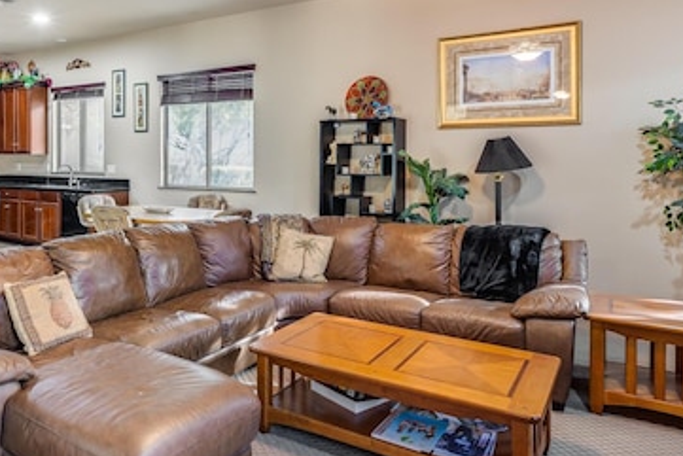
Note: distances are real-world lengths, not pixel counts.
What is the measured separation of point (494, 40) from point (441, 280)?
2.23m

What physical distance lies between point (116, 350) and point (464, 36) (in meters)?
4.05

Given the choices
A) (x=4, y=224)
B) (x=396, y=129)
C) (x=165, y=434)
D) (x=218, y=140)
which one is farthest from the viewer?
(x=4, y=224)

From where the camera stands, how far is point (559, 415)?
3.34 m

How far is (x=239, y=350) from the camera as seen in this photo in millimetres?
3458

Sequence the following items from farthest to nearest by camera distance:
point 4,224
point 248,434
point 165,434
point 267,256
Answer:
point 4,224
point 267,256
point 248,434
point 165,434

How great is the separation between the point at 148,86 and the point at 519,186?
4.50 metres

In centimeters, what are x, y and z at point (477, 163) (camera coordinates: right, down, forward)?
(113, -57, 519)

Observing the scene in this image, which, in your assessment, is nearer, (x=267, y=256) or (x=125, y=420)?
(x=125, y=420)

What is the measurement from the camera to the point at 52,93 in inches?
311

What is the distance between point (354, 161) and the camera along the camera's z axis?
18.6 ft

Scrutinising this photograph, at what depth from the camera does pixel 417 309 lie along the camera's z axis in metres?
3.72

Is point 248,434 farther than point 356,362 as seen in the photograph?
No

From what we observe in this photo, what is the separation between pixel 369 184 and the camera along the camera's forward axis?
5719 millimetres

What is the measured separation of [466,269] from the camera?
13.6ft

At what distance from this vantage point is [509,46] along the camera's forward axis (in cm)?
503

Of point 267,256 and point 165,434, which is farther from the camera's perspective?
point 267,256

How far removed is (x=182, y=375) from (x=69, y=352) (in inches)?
25.5

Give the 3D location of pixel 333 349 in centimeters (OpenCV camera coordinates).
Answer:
(-5, 55, 284)

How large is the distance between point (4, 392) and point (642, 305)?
10.4 ft

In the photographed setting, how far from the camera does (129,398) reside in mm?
2020

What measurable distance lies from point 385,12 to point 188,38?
2.50 m

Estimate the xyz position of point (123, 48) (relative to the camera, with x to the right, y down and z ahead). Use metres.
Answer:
(-2.84, -2.34, 7.08)
